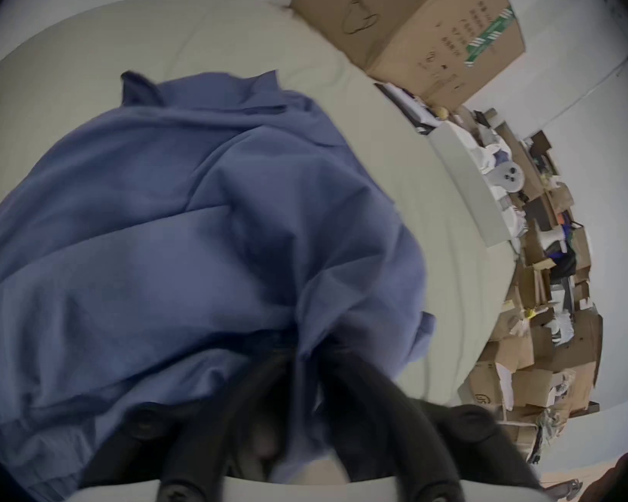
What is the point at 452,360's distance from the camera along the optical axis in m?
0.21

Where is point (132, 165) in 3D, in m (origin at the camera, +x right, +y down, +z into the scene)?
(-0.125, -0.057, 0.108)

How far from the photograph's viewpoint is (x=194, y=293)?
0.11 metres

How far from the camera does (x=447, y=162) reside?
1.251 ft

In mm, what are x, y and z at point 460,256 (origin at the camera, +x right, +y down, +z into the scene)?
(224, 10, 286)

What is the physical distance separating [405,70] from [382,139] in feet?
1.14

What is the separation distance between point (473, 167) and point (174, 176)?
48.6 centimetres

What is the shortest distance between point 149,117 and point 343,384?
0.20 m

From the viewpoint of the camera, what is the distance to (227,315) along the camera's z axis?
0.378 feet

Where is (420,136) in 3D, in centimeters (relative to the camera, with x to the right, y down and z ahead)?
(22.3, -23.4, 37.6)

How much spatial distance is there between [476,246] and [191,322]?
1.434ft

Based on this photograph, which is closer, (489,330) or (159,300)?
(159,300)

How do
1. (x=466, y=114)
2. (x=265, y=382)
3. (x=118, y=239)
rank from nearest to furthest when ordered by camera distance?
1. (x=265, y=382)
2. (x=118, y=239)
3. (x=466, y=114)

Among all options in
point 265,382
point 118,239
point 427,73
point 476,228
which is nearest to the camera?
point 265,382

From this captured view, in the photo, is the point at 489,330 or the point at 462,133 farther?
the point at 462,133

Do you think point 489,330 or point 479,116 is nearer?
point 489,330

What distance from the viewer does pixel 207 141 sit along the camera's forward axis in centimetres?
14.1

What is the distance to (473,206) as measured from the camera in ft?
1.20

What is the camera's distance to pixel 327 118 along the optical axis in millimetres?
218

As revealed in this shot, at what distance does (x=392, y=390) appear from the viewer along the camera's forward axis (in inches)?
2.36

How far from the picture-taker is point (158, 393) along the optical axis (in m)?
0.08

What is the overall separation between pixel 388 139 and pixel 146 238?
1.083ft

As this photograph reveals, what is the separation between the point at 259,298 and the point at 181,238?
59mm
